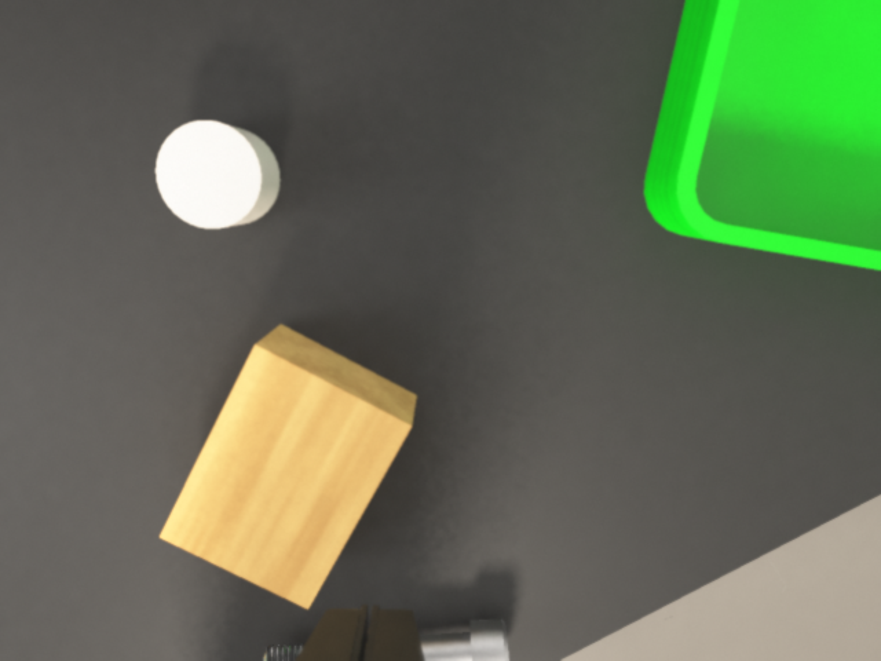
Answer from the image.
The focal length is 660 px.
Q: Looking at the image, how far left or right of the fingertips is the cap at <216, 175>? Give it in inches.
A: 1.1 inches left
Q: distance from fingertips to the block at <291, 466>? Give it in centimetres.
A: 3.3 centimetres
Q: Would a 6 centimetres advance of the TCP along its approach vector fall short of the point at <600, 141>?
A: nope
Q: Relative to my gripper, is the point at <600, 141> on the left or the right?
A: right
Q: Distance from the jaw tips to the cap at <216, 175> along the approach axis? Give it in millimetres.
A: 24 millimetres
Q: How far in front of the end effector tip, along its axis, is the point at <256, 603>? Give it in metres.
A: 0.041 metres
